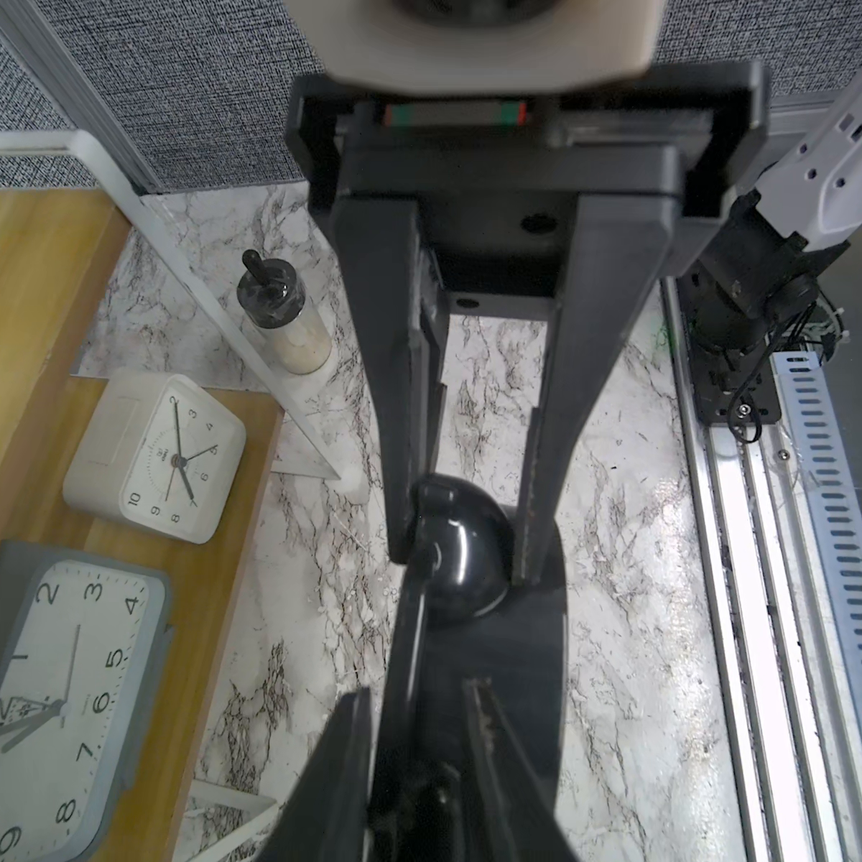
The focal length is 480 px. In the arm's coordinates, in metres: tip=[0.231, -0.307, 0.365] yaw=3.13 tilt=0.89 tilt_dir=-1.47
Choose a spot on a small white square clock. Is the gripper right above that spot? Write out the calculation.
Small white square clock: pixel (159, 450)
Spot straight below the gripper: (408, 710)
Gap right in the picture ≈ -0.154 m
Gap up in the picture ≈ 0.109 m
Picture right, in the arm's axes = (cos(yaw), sin(yaw)) = (cos(3.13), sin(3.13)) = (-1.000, 0.012)
Picture up, in the arm's axes = (-sin(yaw), cos(yaw)) = (-0.012, -1.000)
Move = gap right × picture right + gap up × picture up = -0.154 × (-1.000, 0.012) + 0.109 × (-0.012, -1.000) = (0.153, -0.111) m
Target = tip + move = (0.231, -0.307) + (0.153, -0.111) = (0.384, -0.418) m
Length of the move = √(0.153² + (-0.111)²) = 0.189 m
Lined up (within 0.02 m)? 0.189 ≥ 0.02, so no
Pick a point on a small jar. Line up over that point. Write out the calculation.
Small jar: pixel (270, 289)
Spot straight below the gripper: (408, 710)
Gap right in the picture ≈ -0.162 m
Gap up in the picture ≈ 0.309 m
Picture right, in the arm's axes = (cos(yaw), sin(yaw)) = (cos(3.13), sin(3.13)) = (-1.000, 0.012)
Picture up, in the arm's axes = (-sin(yaw), cos(yaw)) = (-0.012, -1.000)
Move = gap right × picture right + gap up × picture up = -0.162 × (-1.000, 0.012) + 0.309 × (-0.012, -1.000) = (0.158, -0.311) m
Target = tip + move = (0.231, -0.307) + (0.158, -0.311) = (0.389, -0.618) m
Length of the move = √(0.158² + (-0.311)²) = 0.349 m
Lined up to begin with (within 0.02 m)? 0.349 ≥ 0.02, so no
